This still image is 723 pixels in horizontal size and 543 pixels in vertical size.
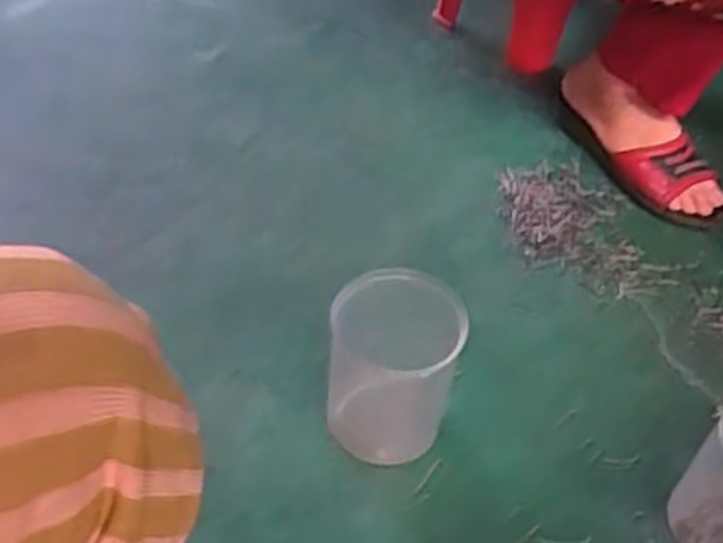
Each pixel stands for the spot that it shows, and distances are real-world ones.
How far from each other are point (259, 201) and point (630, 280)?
39.9 cm

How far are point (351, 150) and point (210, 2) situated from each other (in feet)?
0.932

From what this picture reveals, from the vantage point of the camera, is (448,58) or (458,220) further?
(448,58)

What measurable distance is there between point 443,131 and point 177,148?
298 mm

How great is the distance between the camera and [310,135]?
1131 mm

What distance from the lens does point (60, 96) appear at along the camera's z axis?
109.9 centimetres

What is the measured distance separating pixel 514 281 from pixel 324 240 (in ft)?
0.659

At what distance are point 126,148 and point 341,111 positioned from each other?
25.9cm

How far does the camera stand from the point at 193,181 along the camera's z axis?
1.029 m

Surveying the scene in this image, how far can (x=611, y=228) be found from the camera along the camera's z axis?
996mm

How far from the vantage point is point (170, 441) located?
15.62 inches

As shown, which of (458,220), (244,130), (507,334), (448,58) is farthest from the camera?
(448,58)

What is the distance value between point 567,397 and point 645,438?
78 millimetres

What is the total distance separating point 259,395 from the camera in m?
0.842

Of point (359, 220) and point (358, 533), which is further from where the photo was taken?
point (359, 220)

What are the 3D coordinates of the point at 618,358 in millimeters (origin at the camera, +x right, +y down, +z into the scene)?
(240, 81, 874)

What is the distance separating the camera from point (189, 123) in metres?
1.103

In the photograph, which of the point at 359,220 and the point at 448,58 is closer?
the point at 359,220

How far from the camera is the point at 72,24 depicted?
1166 millimetres

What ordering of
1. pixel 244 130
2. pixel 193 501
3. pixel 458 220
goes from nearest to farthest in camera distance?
pixel 193 501 → pixel 458 220 → pixel 244 130

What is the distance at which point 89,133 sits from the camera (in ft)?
3.497

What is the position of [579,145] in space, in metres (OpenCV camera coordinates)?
(0.248, -0.143, 1.078)

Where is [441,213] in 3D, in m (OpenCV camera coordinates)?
(0.085, -0.060, 1.004)
